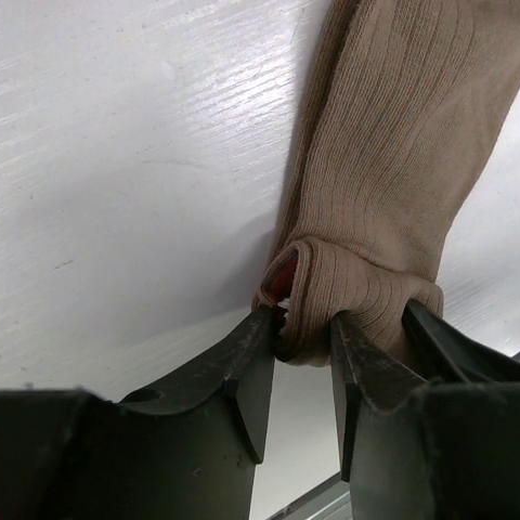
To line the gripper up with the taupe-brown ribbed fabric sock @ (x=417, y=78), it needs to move 1.5 in right.
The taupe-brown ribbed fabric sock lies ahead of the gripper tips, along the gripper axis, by 1.8 in.
